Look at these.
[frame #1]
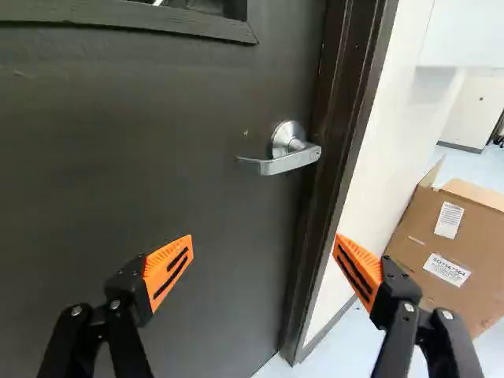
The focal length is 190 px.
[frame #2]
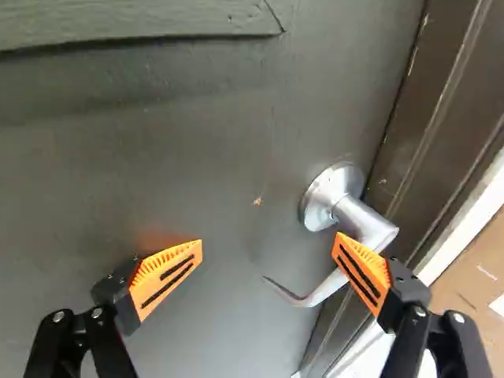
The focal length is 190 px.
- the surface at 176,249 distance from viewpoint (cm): 15
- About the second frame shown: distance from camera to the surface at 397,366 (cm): 8
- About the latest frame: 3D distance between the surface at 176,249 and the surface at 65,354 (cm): 8
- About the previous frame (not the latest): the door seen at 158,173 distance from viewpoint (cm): 26
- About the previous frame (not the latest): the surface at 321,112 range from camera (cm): 36
